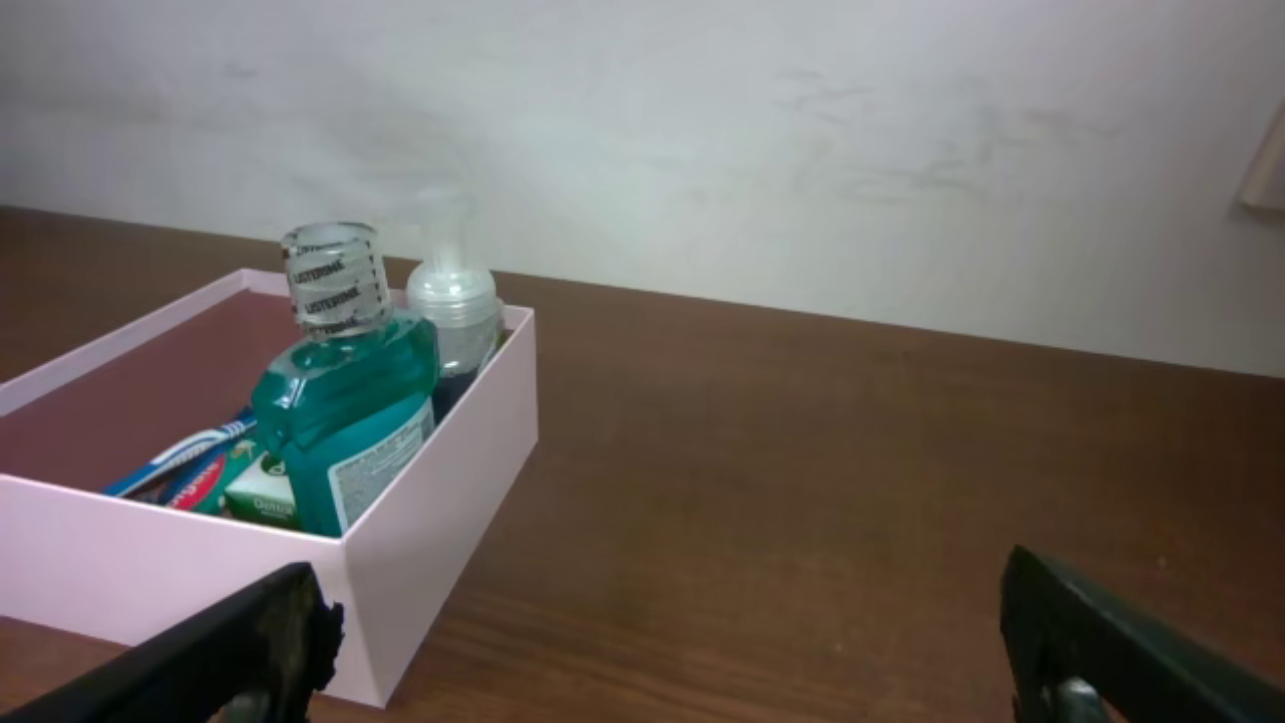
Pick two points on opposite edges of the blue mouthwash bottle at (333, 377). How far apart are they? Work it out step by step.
True size ≈ 6.0 cm
Edges: (272, 365), (430, 397)
Apparent size = √((430 - 272)² + (397 - 365)²) = 161 px
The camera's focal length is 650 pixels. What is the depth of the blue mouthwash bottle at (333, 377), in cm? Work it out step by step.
Distance from the camera = focal length × true size / apparent size = 650 × 6.0 / 161 = 24.2 cm
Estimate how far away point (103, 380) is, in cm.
31.9
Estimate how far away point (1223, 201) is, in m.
0.504
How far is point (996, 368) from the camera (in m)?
0.542
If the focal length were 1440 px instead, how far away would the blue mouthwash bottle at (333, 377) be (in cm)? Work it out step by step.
Distance from the camera = focal length × true size / apparent size = 1440 × 6.0 / 161 = 53.7 cm
